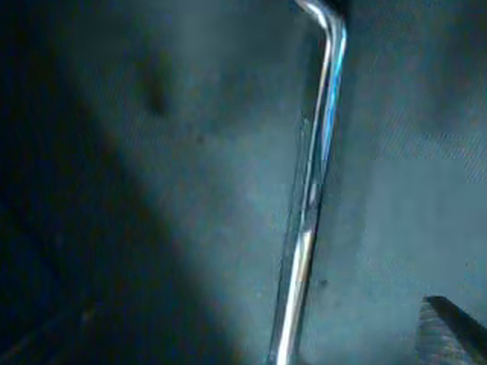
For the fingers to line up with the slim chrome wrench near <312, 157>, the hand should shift 0.5 inches to the right.
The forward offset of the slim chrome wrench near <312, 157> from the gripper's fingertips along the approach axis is 1.6 inches.
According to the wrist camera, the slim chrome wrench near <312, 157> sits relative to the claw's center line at 0.6 inches up.
